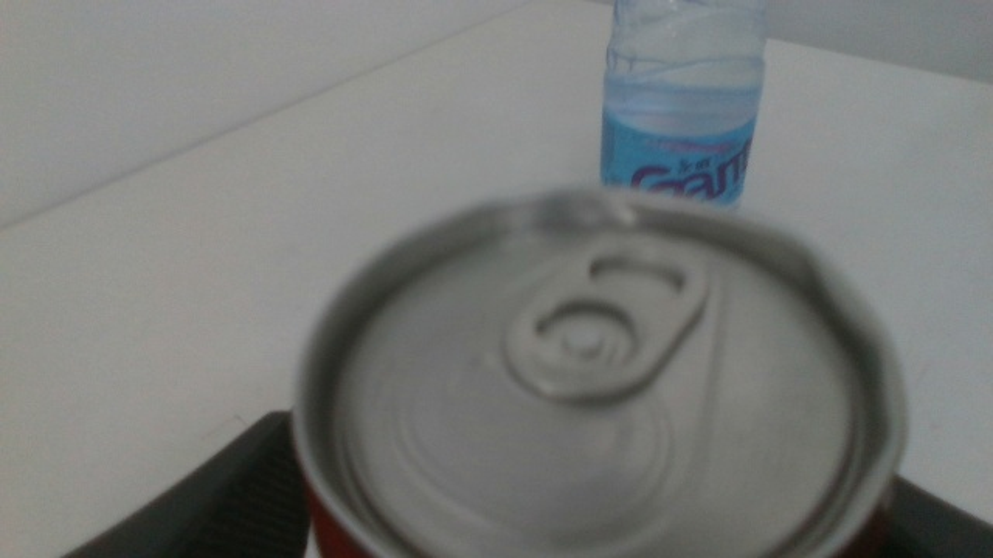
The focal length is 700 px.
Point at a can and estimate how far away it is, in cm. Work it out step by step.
Pixel: (598, 382)
Opposite edges: (300, 373), (897, 373)
Apparent size = 897 - 300 = 597 px
Actual size ≈ 21.8 cm
Depth = focal length * actual size / apparent size = 700 * 21.8 / 597 = 25.6 cm
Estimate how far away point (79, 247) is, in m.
0.341
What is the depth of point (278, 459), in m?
0.105
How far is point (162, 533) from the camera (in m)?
0.079
